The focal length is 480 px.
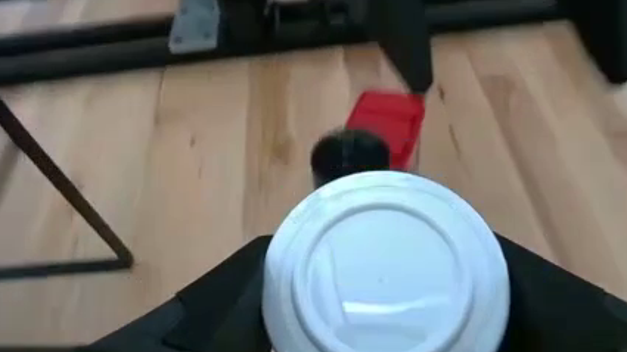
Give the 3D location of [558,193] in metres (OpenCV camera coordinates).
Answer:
(0.190, 0.014, 0.362)

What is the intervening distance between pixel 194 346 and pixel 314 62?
1.505 feet

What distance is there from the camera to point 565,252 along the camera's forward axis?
1.080 ft

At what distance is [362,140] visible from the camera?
0.265 meters

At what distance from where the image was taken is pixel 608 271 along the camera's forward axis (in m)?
0.317

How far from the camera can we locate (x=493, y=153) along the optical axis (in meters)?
0.394

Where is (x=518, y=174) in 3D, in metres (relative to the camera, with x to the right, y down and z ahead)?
(0.165, -0.001, 0.377)

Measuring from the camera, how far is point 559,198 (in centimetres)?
35.9

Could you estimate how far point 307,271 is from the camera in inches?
3.32

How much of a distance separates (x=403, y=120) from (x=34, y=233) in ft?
1.008

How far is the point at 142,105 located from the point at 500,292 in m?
0.458

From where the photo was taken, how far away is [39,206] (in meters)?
0.412

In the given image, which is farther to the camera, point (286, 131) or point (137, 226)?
point (286, 131)

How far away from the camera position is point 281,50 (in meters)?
0.509

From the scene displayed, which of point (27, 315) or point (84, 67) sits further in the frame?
point (84, 67)

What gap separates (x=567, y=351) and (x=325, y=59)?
45.6 centimetres

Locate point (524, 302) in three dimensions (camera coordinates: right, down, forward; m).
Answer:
(0.035, 0.021, 0.078)

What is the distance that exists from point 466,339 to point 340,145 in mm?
195

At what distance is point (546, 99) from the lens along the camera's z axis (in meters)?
0.428

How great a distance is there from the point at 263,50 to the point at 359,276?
0.455m

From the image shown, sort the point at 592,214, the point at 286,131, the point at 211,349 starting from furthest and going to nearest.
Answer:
the point at 286,131, the point at 592,214, the point at 211,349

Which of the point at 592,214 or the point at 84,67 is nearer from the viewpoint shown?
the point at 592,214

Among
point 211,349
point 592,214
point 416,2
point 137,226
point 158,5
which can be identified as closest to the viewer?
point 211,349
